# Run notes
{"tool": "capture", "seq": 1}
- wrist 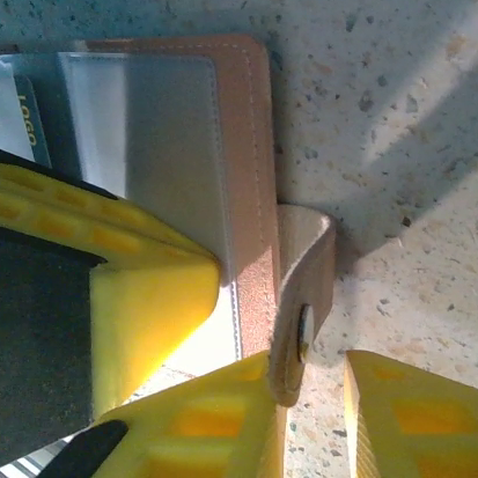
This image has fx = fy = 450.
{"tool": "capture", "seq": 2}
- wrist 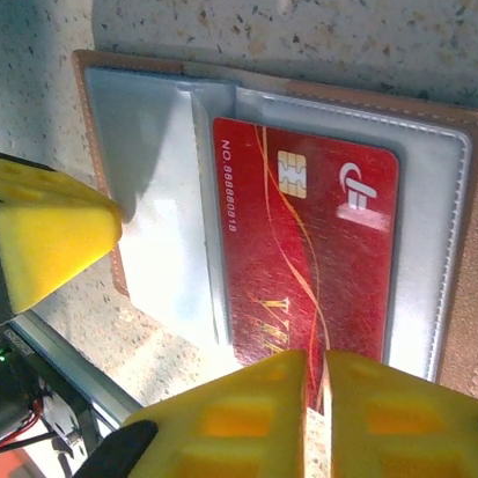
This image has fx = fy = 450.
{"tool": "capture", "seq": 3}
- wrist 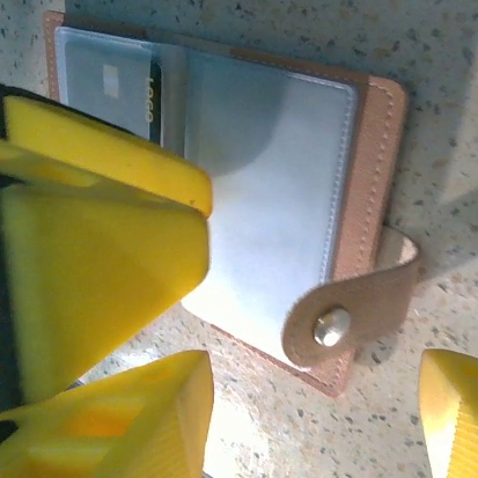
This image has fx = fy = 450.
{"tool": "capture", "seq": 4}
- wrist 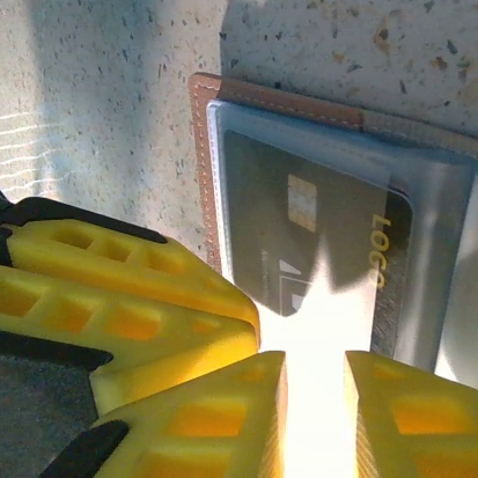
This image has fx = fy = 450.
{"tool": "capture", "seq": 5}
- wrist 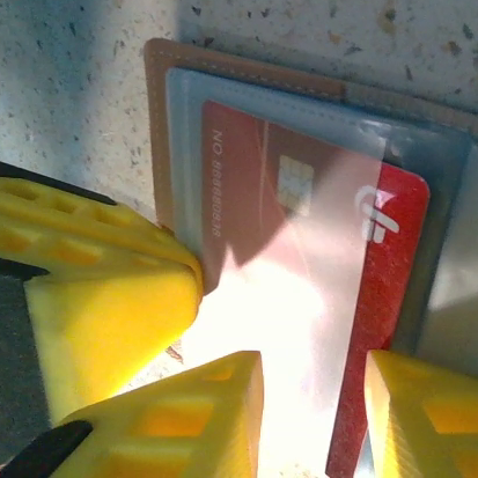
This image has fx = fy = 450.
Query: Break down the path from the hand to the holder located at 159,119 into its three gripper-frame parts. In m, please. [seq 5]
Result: Roughly 0.041 metres to the left, 0.040 metres up and 0.049 metres forward.
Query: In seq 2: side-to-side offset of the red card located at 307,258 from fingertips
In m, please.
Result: Something like 0.002 metres to the left.
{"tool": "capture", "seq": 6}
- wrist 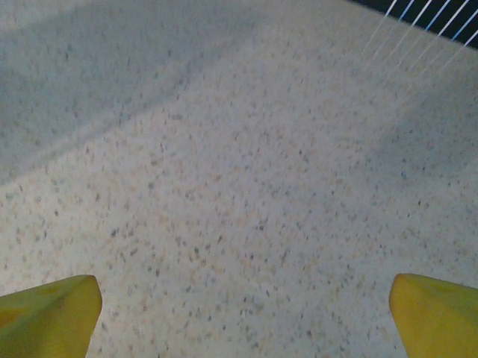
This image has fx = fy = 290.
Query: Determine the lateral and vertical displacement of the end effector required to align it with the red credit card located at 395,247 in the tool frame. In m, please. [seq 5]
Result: Slide 0.014 metres to the right and 0.031 metres up.
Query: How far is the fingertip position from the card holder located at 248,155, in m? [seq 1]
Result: Estimated at 0.051 metres.
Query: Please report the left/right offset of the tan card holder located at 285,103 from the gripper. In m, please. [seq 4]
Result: 0.007 metres to the left, approximately.
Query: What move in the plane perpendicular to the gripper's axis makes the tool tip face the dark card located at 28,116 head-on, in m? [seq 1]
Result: Needs 0.086 metres to the left and 0.036 metres up to point at the dark card located at 28,116.
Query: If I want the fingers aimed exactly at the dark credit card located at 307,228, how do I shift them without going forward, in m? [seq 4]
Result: I'd say 0.002 metres to the left and 0.025 metres up.
